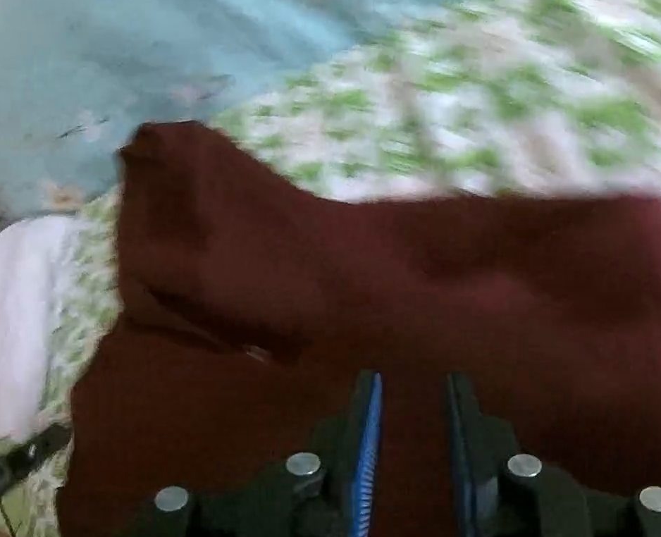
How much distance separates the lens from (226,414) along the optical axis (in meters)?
0.232

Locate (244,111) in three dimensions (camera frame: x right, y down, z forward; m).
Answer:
(-0.086, -0.147, 0.390)

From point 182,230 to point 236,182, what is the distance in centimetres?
5.9

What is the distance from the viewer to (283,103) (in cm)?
35.9

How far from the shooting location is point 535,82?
21.2 centimetres

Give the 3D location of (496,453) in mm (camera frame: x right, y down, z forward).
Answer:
(33, 39, 79)

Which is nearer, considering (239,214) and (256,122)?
(239,214)

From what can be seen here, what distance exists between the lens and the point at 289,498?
0.071 metres

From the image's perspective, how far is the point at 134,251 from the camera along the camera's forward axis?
0.362m

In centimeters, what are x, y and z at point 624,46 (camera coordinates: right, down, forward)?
(15.7, -12.8, 17.8)

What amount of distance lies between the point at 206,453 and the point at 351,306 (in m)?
0.122

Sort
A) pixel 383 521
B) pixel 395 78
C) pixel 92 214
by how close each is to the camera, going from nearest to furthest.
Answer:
pixel 383 521, pixel 395 78, pixel 92 214

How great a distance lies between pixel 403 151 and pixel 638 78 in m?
0.149

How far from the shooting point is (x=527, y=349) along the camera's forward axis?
142mm

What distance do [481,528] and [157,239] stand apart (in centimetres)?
34.4

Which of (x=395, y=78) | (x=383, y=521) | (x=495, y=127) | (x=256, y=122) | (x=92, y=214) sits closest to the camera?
(x=383, y=521)

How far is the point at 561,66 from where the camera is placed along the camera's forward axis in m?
0.202

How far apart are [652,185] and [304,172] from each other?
232 mm

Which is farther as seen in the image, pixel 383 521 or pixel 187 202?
pixel 187 202

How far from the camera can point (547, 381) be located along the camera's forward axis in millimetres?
130

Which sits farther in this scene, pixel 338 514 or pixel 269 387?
pixel 269 387

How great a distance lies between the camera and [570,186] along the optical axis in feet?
0.593

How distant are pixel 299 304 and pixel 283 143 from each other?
0.549ft
